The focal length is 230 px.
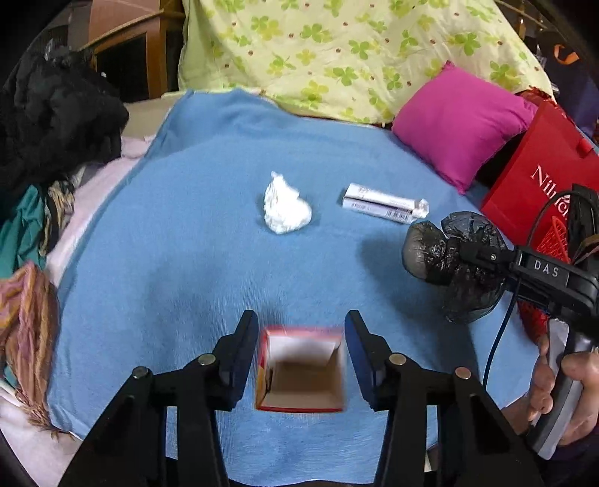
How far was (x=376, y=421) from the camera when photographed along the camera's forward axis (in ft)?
0.496

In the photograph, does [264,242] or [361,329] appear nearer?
[361,329]

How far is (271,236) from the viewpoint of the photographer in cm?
27.7

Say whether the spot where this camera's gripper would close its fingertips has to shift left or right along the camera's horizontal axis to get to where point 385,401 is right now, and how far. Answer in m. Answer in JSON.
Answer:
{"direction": "right", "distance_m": 0.031}

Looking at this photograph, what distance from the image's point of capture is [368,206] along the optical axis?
0.309 m

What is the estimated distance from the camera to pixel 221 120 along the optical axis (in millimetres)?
473

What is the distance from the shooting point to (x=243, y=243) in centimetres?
26.5

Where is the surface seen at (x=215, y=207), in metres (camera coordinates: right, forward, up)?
(-0.116, 0.301, 0.068)

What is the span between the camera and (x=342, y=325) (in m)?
0.212

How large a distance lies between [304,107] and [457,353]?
77.2cm

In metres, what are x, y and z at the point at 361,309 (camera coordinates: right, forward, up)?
(0.064, 0.225, -0.054)

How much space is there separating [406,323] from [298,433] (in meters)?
0.152

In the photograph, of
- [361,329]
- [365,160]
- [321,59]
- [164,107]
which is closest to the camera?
[361,329]

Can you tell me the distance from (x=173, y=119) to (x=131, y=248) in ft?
1.331

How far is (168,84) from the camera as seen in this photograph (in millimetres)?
637

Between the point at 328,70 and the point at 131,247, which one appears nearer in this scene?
the point at 131,247

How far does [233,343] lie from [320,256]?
0.186m

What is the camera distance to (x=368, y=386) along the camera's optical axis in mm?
73

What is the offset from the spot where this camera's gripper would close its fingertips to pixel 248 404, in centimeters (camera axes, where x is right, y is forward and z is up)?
(-4.1, 2.8, -8.7)

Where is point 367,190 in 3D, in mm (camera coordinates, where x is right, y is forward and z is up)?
(103, 323, 98)

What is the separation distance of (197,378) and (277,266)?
0.613ft

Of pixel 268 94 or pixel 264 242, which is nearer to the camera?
pixel 264 242

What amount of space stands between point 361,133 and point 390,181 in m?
0.274

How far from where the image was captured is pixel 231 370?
0.238 ft

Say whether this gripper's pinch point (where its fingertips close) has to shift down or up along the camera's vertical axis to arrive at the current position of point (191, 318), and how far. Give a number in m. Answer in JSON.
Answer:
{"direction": "down", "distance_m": 0.026}

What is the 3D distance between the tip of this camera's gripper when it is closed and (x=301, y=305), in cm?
9.3

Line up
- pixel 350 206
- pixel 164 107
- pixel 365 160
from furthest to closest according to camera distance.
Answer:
pixel 164 107, pixel 365 160, pixel 350 206
